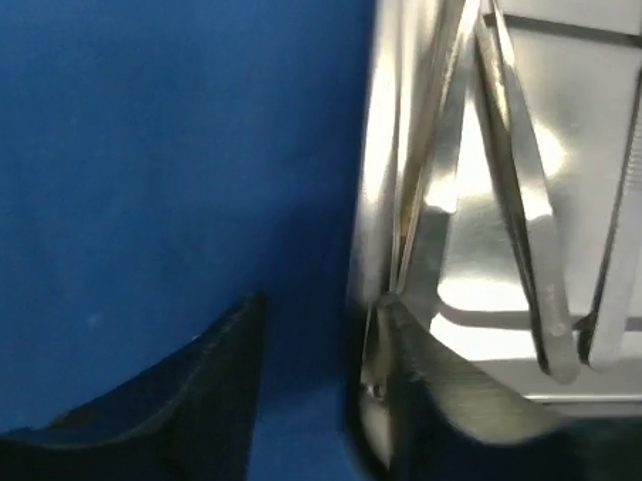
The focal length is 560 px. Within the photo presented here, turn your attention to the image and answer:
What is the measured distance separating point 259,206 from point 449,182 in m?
0.056

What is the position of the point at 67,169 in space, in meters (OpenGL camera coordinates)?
(-0.066, 0.019, -0.147)

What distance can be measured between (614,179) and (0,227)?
181 millimetres

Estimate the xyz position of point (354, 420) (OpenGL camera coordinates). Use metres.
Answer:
(0.010, -0.053, -0.166)

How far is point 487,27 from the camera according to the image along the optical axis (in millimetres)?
153

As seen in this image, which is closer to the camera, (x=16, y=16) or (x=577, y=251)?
(x=16, y=16)

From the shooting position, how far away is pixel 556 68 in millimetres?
164

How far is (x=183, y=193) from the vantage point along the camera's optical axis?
0.152m

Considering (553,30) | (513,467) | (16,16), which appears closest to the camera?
(513,467)

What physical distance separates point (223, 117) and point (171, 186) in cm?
2.4

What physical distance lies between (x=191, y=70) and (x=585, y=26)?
12.0 centimetres

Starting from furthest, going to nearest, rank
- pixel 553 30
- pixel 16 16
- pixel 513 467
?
pixel 553 30, pixel 16 16, pixel 513 467

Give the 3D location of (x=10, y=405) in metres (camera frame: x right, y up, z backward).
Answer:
(-0.083, -0.044, -0.155)

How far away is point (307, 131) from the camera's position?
0.506 feet

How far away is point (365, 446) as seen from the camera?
168 millimetres

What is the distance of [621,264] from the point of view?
178mm

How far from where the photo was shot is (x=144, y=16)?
14.3 centimetres

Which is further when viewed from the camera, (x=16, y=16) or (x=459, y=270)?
(x=459, y=270)

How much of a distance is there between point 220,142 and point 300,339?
60mm

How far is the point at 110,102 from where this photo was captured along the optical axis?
0.146m

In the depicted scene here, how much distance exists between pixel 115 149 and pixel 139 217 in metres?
0.019

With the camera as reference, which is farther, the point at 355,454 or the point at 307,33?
the point at 355,454

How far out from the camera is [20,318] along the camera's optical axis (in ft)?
0.498
